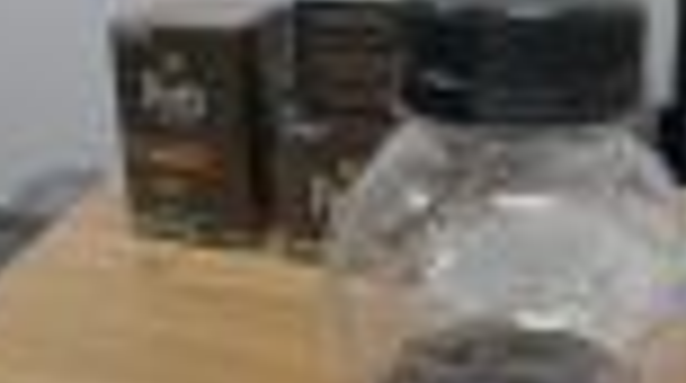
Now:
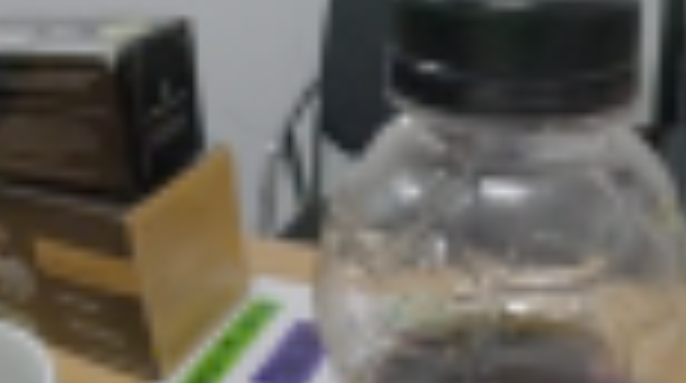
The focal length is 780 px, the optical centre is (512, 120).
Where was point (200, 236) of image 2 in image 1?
hidden
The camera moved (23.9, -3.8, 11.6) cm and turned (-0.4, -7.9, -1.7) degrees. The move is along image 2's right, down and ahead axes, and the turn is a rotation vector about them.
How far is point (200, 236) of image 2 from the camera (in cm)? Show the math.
In image 1: hidden, so can't triangulate
Depth: about 38.1 cm
